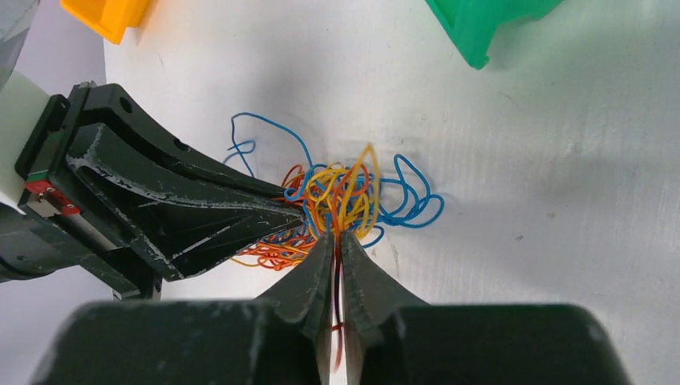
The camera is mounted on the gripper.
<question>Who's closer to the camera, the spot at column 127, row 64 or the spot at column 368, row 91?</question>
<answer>the spot at column 368, row 91</answer>
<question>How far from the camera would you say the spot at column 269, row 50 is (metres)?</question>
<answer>Approximately 0.270 m.</answer>
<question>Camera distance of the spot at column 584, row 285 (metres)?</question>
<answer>0.141 m or so.</answer>
